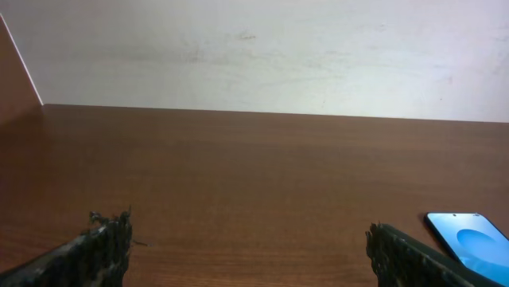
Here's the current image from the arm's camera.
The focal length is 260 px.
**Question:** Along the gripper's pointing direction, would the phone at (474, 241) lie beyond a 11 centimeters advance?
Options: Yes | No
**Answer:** Yes

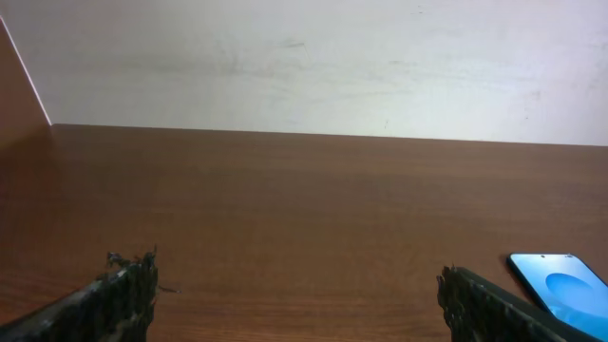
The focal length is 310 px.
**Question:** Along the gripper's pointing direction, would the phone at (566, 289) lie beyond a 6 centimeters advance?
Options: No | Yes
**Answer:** Yes

